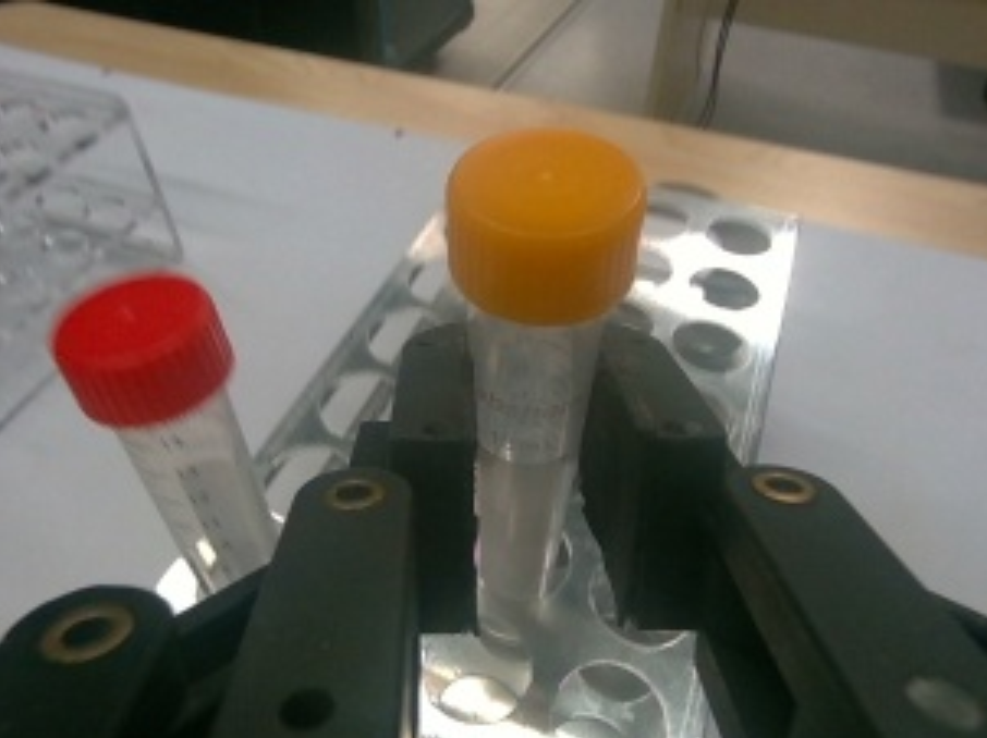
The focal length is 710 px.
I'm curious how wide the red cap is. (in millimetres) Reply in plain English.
The breadth of the red cap is about 20 mm.
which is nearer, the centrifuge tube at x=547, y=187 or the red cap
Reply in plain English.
Checking the centrifuge tube at x=547, y=187 against the red cap, the one with less depth is the centrifuge tube.
